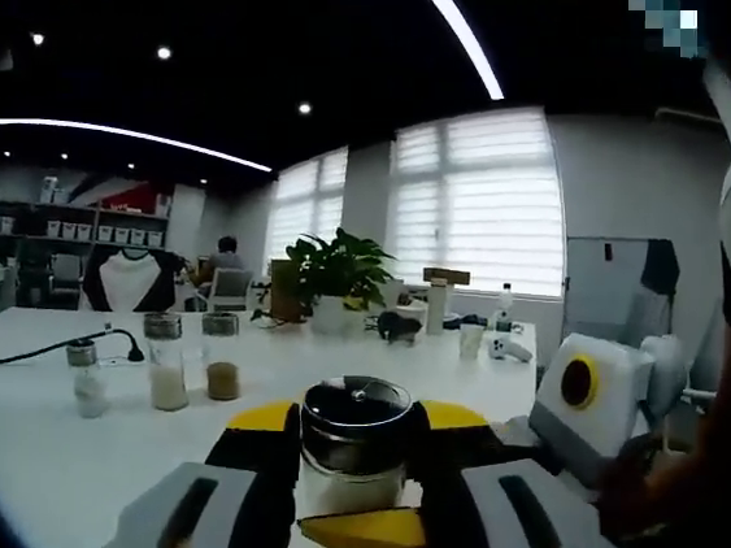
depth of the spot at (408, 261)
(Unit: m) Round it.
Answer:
2.58 m
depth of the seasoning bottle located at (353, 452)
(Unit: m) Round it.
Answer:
0.08 m
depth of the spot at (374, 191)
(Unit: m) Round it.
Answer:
2.87 m
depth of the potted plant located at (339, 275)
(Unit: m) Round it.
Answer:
0.89 m
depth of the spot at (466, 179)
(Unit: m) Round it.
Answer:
2.25 m
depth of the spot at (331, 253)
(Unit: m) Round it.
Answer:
0.92 m
